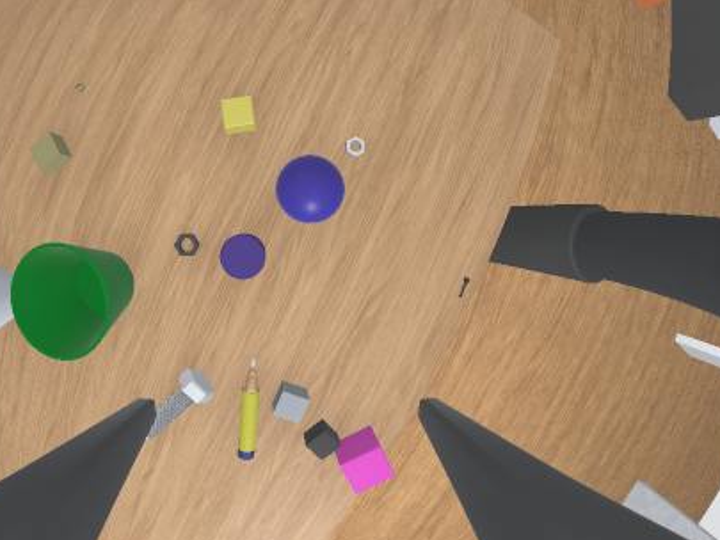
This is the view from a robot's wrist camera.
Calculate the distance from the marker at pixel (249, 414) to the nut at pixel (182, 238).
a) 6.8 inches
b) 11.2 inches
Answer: a
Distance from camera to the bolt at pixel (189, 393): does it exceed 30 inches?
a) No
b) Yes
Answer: a
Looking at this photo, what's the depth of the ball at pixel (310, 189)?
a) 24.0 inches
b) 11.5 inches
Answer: b
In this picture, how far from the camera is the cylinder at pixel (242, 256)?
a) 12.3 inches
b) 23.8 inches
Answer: a
